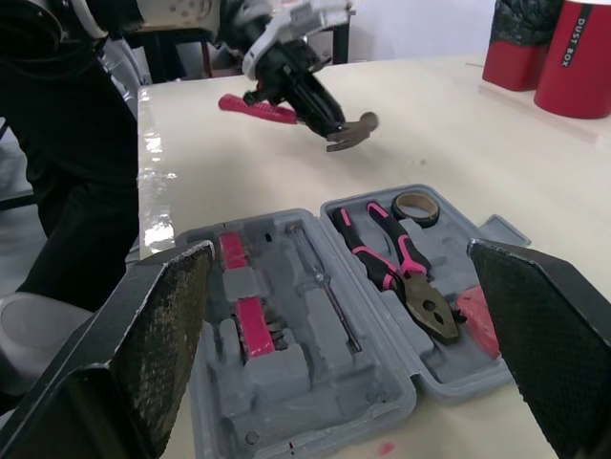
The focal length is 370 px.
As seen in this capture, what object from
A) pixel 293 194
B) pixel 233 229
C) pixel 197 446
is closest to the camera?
pixel 197 446

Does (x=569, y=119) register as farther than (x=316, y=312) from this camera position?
Yes

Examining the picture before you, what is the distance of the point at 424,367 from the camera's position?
21.5 centimetres

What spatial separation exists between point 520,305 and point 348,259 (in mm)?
209

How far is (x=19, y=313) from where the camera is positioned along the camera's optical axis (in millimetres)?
361

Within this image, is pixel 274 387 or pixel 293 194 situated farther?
pixel 293 194

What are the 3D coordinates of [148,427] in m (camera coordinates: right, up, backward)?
(-0.027, -0.033, -0.063)

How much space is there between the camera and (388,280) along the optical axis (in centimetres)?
27.0

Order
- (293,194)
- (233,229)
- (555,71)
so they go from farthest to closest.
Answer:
(555,71) > (293,194) > (233,229)

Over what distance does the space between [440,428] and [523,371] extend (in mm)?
153

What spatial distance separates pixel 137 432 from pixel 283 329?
7.50 inches

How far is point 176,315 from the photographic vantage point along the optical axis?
75mm

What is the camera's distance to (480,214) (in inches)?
14.06

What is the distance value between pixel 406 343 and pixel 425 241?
10.5 centimetres

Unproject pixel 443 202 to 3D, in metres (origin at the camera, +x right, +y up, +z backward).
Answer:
(0.127, 0.026, -0.347)

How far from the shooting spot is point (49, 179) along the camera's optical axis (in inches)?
34.26

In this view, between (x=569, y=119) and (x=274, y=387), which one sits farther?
(x=569, y=119)

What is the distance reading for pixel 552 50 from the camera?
546mm

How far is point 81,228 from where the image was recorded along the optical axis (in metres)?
0.84

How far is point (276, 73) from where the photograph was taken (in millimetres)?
351

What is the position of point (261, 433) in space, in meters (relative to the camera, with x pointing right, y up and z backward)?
(-0.025, -0.108, -0.198)

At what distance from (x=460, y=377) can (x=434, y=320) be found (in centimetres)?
3.7

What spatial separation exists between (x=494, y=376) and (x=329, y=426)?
0.10 m
